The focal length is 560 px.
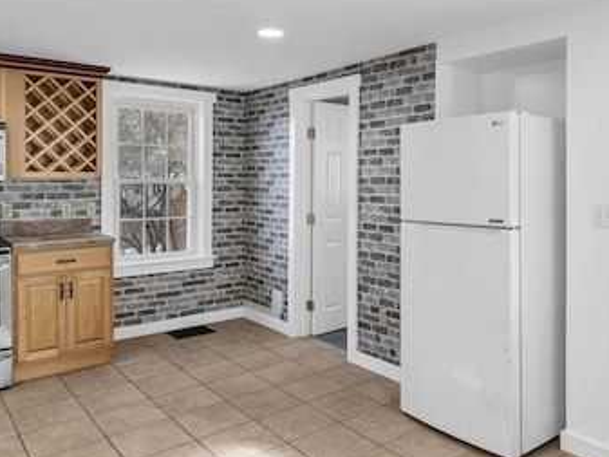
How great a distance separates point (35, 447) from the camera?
317 cm

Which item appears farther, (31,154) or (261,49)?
(31,154)

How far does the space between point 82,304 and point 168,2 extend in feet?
7.76

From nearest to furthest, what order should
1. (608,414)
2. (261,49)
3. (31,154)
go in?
1. (608,414)
2. (261,49)
3. (31,154)

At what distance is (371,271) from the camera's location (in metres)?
4.02

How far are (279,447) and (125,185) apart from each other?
112 inches

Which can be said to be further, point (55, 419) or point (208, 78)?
point (208, 78)

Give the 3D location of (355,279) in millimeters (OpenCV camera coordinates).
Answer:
(386, 361, 4177)

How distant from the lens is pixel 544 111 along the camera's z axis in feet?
10.6

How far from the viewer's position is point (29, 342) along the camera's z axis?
4.08 m

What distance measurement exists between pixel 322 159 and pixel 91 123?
6.11ft

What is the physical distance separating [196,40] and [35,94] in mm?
1515

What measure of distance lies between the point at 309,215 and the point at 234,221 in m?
0.99

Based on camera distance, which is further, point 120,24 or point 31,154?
point 31,154

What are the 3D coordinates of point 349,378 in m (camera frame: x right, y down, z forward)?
(0.33, 1.01, 3.97)

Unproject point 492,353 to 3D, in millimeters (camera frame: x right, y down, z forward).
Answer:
(932, 609, 2758)

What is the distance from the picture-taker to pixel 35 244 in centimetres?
405

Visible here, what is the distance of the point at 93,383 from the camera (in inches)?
159

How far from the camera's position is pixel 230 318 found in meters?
5.59

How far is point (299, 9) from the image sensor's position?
2.79 metres

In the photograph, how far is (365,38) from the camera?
131 inches

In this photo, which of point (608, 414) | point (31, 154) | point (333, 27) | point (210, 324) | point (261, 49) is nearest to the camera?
point (608, 414)

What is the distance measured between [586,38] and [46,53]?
3495 millimetres
